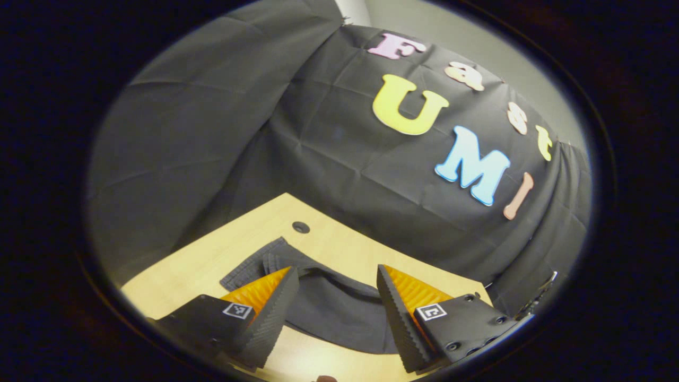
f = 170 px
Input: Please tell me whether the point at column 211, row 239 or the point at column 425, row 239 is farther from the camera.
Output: the point at column 425, row 239
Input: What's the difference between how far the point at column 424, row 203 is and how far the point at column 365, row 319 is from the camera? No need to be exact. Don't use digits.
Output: twenty-one inches
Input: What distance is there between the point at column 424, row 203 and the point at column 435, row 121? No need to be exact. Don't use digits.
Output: twenty inches
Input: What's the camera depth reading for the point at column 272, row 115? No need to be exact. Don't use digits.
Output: thirty-eight inches
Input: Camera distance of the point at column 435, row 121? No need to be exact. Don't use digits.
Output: twenty-eight inches
